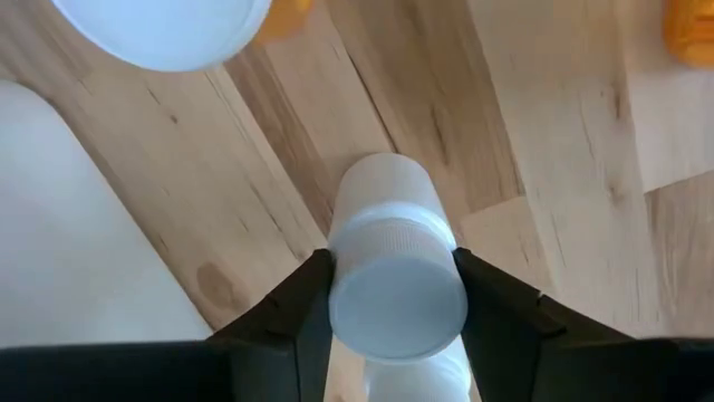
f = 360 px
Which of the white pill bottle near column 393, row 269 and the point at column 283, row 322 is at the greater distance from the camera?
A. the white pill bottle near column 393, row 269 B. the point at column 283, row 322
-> A
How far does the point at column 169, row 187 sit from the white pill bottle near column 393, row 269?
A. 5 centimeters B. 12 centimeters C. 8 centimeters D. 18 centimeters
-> B
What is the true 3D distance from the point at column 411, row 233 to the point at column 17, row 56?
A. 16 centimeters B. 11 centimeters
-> A
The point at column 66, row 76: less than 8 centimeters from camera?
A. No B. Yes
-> A
